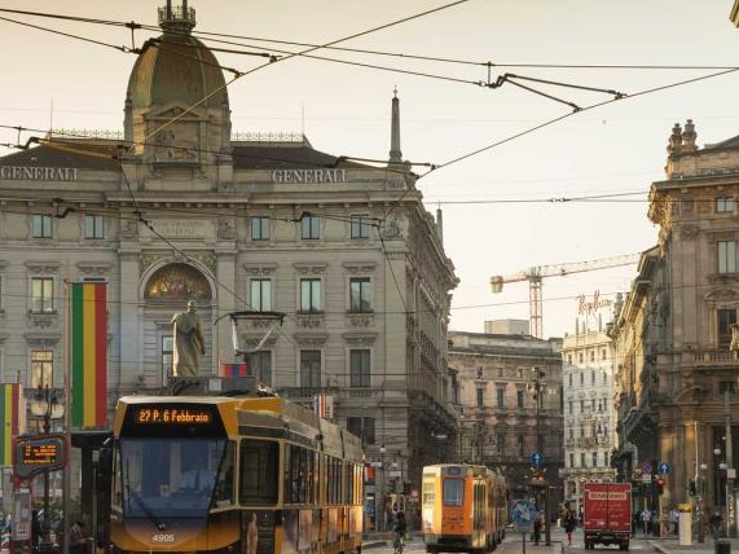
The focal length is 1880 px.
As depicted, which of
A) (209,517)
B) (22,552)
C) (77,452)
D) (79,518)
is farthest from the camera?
(77,452)

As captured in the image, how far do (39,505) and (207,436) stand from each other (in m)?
47.3

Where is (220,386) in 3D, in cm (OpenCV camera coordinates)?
(-226, 166, 2855)

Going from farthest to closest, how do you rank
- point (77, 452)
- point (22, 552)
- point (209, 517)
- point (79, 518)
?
point (77, 452) → point (79, 518) → point (22, 552) → point (209, 517)

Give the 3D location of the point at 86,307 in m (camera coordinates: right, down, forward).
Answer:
(-6.18, 0.66, 41.07)

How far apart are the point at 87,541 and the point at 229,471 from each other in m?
13.7

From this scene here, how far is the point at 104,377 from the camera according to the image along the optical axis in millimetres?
40993

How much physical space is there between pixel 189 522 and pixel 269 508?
5.98ft

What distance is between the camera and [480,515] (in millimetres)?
64331

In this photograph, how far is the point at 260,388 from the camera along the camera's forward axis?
2870 centimetres

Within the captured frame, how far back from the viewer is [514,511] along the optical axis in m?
43.5

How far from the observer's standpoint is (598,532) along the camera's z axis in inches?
2749

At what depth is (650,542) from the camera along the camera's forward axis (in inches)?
3106

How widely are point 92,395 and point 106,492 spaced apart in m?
14.0

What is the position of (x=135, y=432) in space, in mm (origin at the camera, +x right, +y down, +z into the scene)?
(-3219, 2144, 25852)

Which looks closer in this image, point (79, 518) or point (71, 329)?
point (71, 329)

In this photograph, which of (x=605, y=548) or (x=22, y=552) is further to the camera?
(x=605, y=548)

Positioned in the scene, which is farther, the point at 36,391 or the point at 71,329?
the point at 36,391

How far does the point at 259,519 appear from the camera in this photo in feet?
87.5

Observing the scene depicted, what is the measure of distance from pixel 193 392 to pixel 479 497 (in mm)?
36694

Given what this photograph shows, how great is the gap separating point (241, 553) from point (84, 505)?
51.0 feet

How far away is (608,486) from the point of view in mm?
70147

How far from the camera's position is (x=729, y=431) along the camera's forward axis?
2667 inches
